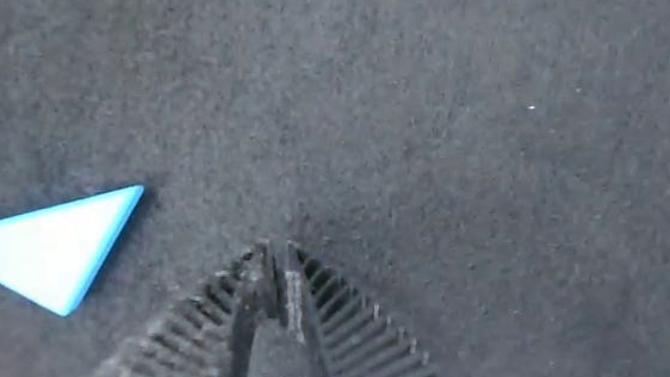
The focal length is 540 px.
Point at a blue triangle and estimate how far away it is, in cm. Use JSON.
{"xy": [53, 247], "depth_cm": 12.3}
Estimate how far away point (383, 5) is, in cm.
12.7
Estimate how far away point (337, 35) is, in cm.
12.7
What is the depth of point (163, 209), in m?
0.130
